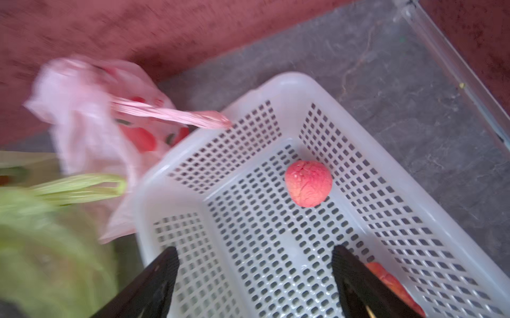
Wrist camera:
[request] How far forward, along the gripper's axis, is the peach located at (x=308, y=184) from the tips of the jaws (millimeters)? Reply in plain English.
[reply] Projected onto the approach axis, the distance from the fingertips to the peach located at (x=308, y=184) comes to 120 millimeters.
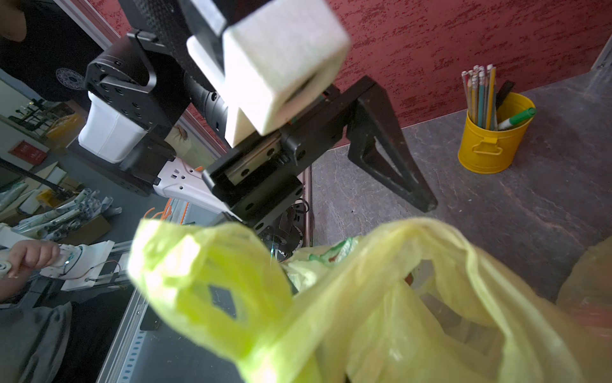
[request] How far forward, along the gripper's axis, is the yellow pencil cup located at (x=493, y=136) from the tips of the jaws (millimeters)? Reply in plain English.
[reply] Projected onto the approach axis, the distance from the fingertips to the yellow pencil cup located at (x=493, y=136) comes to 306 millimeters.
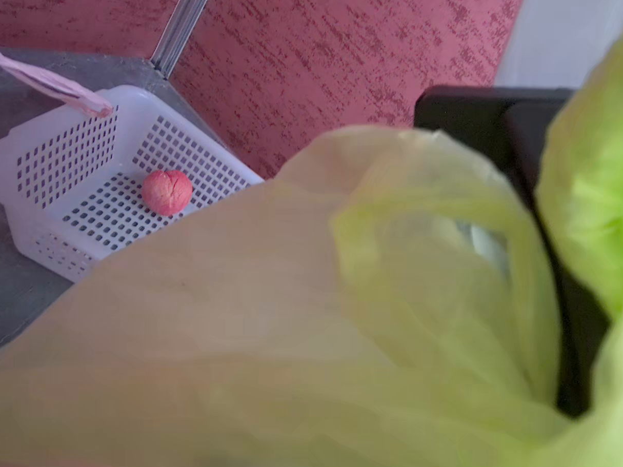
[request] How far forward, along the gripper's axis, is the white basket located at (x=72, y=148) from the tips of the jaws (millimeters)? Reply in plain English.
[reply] Projected onto the approach axis, the distance from the fingertips to the white basket located at (x=72, y=148) comes to 321 millimeters.
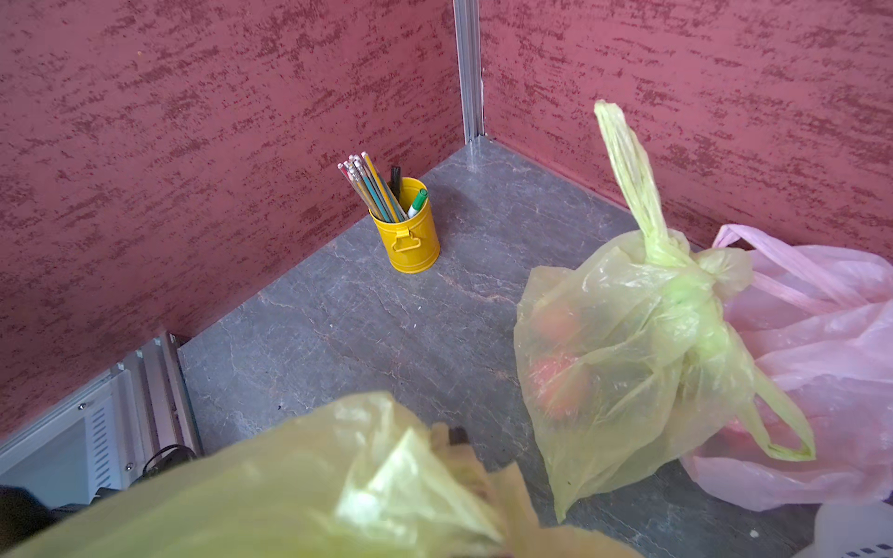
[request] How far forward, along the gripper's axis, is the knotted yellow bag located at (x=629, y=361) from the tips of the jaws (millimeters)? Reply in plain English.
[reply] Projected onto the approach axis, the distance from the fingertips to the knotted yellow bag located at (x=629, y=361) comes to 143 millimeters.
